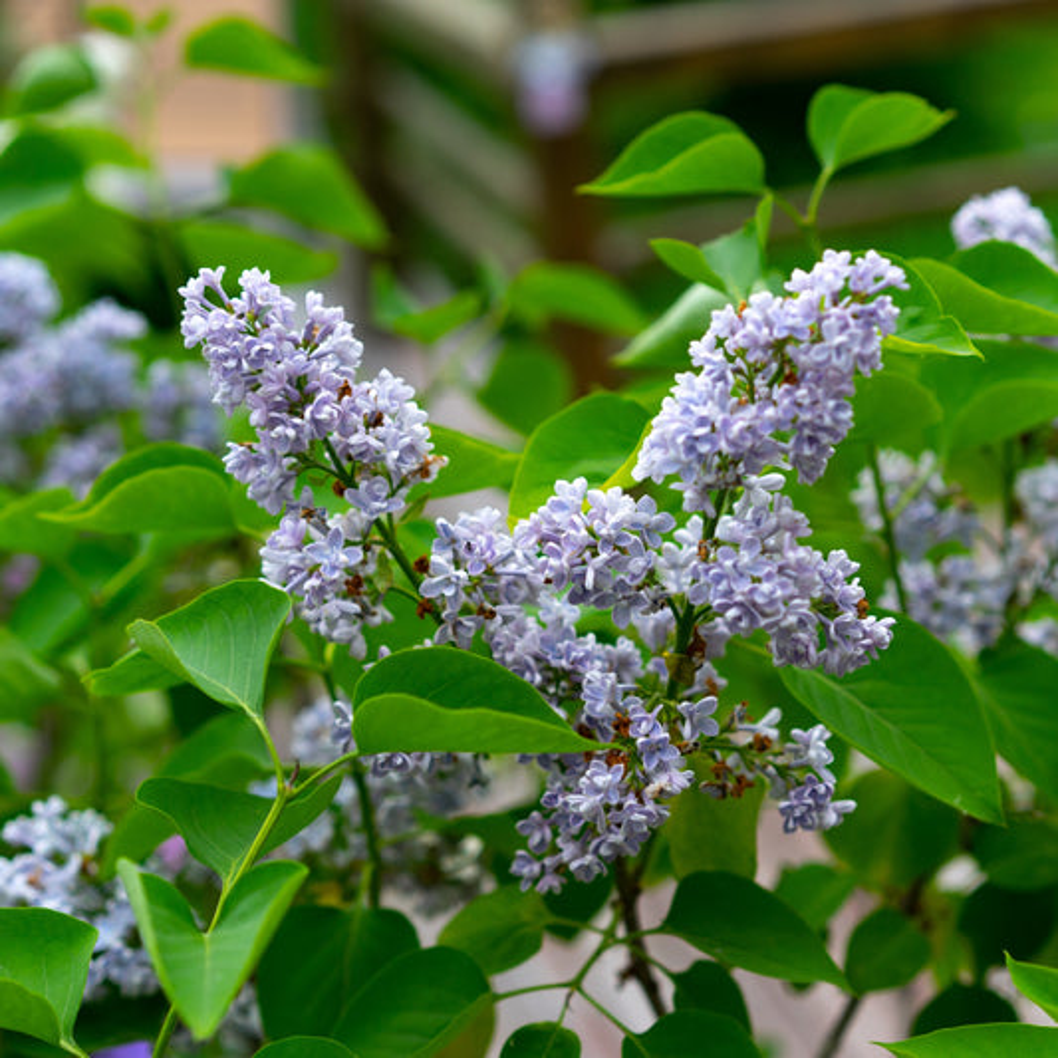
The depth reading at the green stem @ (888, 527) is 79 cm.
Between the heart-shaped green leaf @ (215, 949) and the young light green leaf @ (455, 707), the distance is 9 cm.
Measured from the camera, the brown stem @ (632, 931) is 75 cm away.
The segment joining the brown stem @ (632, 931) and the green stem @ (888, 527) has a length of 17 cm.
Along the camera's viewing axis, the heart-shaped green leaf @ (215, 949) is 59 cm out.
